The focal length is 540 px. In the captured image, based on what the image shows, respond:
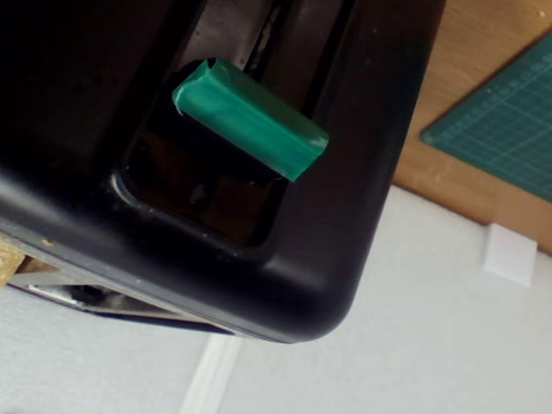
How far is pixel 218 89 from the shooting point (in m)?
0.216

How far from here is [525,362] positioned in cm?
72.5

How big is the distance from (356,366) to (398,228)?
0.189 m

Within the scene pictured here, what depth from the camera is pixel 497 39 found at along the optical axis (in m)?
0.447

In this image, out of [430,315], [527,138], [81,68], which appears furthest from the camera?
[430,315]

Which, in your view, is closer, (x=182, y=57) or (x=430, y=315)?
(x=182, y=57)

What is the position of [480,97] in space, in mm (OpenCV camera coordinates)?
(199, -107, 517)

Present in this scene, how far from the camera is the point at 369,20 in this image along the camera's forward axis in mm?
306

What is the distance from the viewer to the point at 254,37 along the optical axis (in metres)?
0.265

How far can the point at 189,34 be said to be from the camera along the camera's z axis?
0.245m

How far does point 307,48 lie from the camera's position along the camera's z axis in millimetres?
284

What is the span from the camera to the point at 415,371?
68.3 centimetres

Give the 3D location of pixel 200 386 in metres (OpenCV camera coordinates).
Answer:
(-0.083, 0.196, 0.620)

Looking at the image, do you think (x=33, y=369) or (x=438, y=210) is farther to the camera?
(x=438, y=210)

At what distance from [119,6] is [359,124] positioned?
13.1 cm

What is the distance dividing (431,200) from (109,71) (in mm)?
603

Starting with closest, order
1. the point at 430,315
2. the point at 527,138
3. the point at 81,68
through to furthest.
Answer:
the point at 81,68 < the point at 527,138 < the point at 430,315

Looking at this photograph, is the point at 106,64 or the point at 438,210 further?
the point at 438,210

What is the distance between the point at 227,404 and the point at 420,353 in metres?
0.250

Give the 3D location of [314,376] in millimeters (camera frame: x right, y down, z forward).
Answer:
(45, 201, 653)

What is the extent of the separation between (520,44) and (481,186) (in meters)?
0.261

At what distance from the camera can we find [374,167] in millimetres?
301

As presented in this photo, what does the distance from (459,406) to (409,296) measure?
0.493ft
